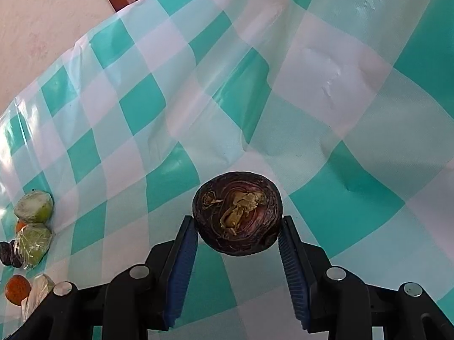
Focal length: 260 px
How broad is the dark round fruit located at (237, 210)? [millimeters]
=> Approx. 40 millimeters
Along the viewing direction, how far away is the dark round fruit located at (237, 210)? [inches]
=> Approx. 4.2 inches
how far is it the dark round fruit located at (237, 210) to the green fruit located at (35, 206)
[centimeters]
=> Approx. 33.2 centimeters
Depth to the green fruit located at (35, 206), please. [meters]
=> Approx. 0.278 meters
